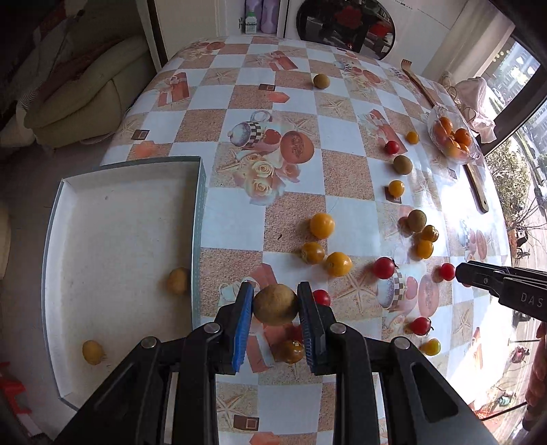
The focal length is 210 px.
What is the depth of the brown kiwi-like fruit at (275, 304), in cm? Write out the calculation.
Actual size ≈ 2.4 cm
Opposite edges: (275, 283), (275, 326)
Size in the image = 326 - 283 = 43 px
Depth = focal length · actual size / size in the image = 210 · 2.4 / 43 = 11.7 cm
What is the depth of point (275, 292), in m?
0.11
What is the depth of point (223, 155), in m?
0.23
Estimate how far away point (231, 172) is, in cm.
22.6
